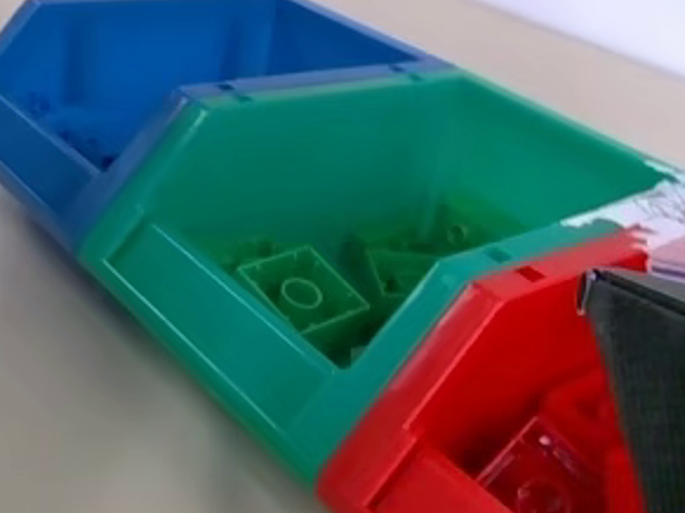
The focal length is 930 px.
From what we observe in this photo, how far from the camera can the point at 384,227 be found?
0.386m

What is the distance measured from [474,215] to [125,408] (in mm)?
168

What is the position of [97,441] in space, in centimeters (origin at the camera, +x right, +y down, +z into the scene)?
(-7.1, 5.3, 26.5)

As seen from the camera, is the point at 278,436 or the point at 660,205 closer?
the point at 278,436

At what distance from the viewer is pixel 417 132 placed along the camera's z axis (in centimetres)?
38.0

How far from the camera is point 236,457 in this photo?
0.271 meters

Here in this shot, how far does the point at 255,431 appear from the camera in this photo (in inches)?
9.86

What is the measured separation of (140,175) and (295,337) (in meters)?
0.081

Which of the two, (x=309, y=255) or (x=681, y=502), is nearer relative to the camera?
(x=681, y=502)

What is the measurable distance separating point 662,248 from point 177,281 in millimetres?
142

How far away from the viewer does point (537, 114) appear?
364 mm

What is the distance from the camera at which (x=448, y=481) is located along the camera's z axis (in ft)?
0.726

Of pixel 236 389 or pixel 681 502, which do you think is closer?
pixel 681 502

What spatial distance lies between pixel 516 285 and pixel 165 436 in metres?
0.111

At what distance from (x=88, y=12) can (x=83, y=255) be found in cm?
13.7

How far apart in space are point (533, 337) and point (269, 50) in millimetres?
259

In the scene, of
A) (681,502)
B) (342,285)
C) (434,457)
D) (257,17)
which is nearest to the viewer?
(681,502)

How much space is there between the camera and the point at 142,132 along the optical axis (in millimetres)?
305

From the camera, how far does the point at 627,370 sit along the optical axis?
99mm

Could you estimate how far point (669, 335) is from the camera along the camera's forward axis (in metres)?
0.090

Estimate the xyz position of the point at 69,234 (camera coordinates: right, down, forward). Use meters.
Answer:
(-0.091, -0.008, 0.302)

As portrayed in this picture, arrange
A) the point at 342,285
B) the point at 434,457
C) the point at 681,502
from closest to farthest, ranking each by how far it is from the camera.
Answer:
the point at 681,502, the point at 434,457, the point at 342,285

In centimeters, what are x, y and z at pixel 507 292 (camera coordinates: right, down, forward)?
(3.9, 0.9, 23.4)
